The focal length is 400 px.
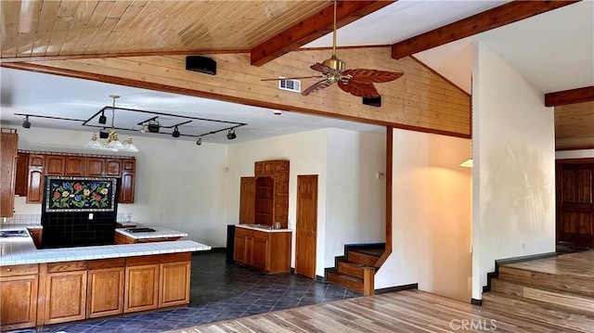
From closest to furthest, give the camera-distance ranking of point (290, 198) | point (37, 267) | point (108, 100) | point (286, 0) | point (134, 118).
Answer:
point (286, 0)
point (37, 267)
point (108, 100)
point (134, 118)
point (290, 198)

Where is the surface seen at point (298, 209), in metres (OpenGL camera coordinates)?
(0.03, -0.86, -8.00)

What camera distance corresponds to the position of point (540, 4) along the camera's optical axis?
433cm

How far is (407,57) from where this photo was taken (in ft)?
21.9

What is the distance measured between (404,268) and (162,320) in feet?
13.2

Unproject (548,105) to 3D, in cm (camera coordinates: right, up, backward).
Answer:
(444, 108, -698)

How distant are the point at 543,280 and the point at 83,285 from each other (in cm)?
598

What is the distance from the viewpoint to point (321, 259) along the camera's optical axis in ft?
24.1

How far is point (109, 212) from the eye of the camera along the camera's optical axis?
8547mm

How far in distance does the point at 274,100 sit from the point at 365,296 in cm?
344

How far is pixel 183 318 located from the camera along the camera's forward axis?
5.01 m

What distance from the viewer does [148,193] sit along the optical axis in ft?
31.3

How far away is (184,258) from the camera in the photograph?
5457mm

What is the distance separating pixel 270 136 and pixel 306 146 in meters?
1.27

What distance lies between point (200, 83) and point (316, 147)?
11.3ft

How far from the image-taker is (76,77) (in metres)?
3.92

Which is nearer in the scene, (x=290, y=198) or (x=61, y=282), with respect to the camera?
(x=61, y=282)

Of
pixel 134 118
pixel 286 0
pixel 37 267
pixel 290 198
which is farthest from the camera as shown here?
pixel 290 198

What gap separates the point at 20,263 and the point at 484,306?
583 cm

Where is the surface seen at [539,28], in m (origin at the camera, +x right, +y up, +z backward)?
(3.15, 1.79, -5.14)

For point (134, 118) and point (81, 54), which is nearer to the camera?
point (81, 54)

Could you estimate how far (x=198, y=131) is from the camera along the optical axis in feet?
27.9

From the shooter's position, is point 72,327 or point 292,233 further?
point 292,233
